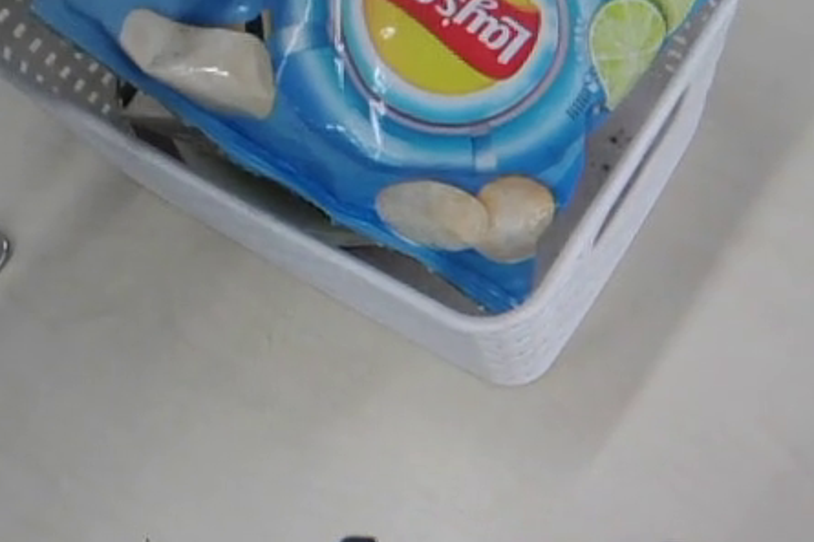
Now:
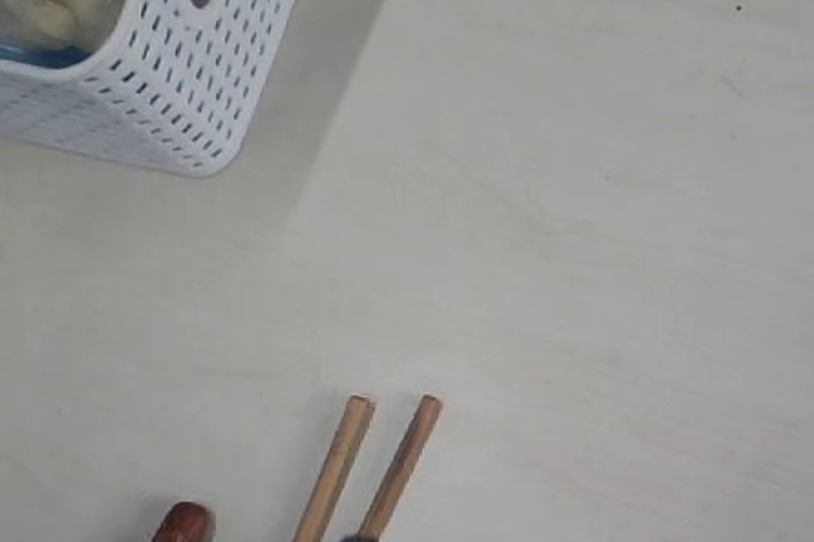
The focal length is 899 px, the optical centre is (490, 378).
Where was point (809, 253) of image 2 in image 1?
out of view
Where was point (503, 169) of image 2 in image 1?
out of view
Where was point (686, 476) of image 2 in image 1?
out of view
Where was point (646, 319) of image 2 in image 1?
out of view
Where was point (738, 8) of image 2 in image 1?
out of view
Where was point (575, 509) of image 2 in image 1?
out of view
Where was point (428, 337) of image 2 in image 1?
out of view
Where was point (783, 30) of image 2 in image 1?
out of view
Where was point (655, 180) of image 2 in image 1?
out of view
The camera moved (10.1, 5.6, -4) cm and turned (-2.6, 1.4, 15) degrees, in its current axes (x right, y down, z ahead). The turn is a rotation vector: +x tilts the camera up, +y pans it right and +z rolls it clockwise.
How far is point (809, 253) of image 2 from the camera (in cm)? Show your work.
Match in image 1: out of view, so can't triangulate
Depth by eye ≈ 30.3 cm
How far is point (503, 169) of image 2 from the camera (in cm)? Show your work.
Match in image 1: out of view, so can't triangulate
Depth by eye ≈ 32.6 cm
